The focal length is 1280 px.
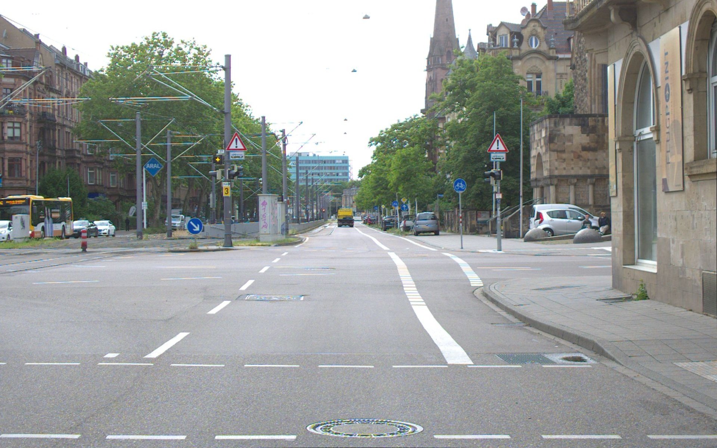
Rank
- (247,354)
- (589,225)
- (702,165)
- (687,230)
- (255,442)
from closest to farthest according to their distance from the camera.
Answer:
(255,442) < (247,354) < (702,165) < (687,230) < (589,225)

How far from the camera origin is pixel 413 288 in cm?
2539

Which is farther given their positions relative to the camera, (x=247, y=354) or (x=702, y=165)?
(x=702, y=165)

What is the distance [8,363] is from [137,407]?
128 inches

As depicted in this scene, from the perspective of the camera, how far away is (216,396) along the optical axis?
1025 centimetres

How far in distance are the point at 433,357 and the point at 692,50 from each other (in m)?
6.52

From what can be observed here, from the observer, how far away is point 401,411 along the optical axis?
371 inches

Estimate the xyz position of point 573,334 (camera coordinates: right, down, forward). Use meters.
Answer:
(2.63, 1.38, 15.49)

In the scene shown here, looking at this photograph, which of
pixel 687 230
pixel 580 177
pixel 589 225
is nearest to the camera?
pixel 687 230

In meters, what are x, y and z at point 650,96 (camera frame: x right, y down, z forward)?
(4.78, -1.98, 20.77)

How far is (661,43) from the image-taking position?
19.0 meters

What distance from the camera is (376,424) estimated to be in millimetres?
8950

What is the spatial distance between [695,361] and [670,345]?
0.96m

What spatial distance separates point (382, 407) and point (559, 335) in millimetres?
7055

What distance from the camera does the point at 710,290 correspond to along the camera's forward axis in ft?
54.2

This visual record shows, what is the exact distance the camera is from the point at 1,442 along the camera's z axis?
801cm

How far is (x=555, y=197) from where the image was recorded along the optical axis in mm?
77283

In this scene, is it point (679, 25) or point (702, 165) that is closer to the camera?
point (702, 165)

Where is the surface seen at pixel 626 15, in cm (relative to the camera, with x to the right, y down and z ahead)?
(417, -312, 1973)

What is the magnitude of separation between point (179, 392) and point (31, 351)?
3.56 meters

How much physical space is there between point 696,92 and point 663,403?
26.4 feet

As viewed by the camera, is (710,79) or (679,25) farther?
(679,25)

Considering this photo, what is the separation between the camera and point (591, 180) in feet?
237
